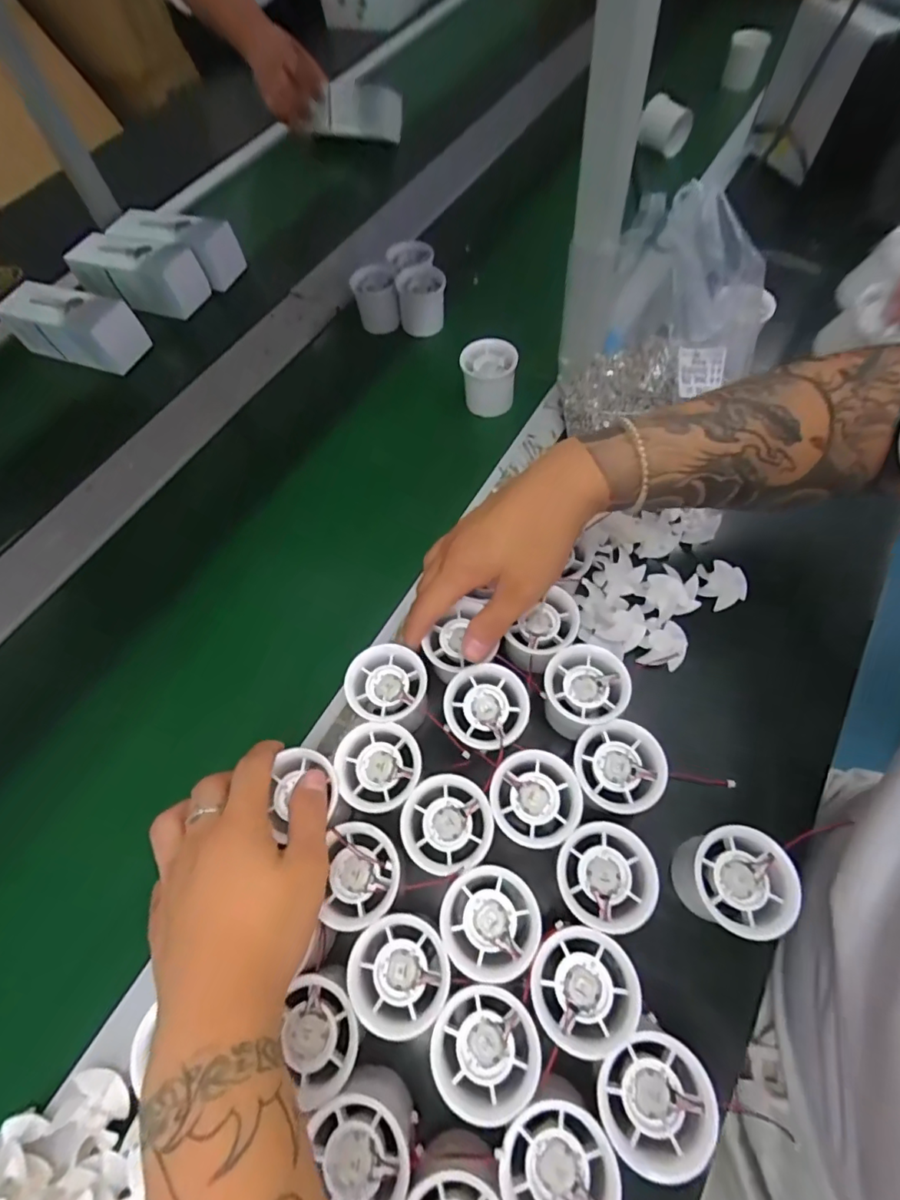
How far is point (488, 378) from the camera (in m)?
0.52
